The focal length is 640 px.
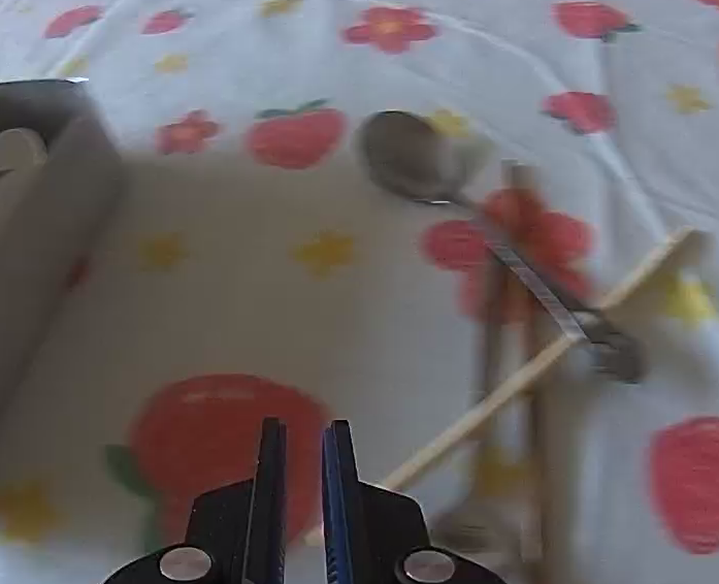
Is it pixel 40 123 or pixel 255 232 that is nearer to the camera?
pixel 255 232

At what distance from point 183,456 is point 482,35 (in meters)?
0.280

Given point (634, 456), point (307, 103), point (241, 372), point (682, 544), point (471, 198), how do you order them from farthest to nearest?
point (307, 103) > point (471, 198) > point (241, 372) > point (634, 456) > point (682, 544)

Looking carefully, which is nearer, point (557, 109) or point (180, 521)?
point (180, 521)

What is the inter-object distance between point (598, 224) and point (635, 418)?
88 millimetres

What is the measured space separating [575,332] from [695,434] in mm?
59

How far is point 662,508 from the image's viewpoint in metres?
0.183

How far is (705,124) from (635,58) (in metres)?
0.062

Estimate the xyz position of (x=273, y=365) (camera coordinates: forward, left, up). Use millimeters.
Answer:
(232, 31, -27)

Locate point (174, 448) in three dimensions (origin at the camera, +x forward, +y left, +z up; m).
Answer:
(0.216, 0.065, -0.056)

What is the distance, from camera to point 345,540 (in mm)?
88

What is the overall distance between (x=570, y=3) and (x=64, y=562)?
0.404 m

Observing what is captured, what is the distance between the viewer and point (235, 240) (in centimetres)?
27.1

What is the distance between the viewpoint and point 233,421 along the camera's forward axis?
220mm

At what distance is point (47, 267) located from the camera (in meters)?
0.250

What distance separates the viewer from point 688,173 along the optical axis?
0.870 ft

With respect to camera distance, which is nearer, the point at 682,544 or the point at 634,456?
the point at 682,544

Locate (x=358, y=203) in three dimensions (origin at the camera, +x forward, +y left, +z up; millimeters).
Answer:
(276, 0, 38)

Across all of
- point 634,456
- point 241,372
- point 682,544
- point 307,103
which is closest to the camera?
point 682,544

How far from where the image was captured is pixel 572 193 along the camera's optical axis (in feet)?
0.871

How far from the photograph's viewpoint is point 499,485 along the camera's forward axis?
196 mm

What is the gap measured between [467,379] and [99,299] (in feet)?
0.520

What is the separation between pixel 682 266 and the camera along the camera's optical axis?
0.775 ft
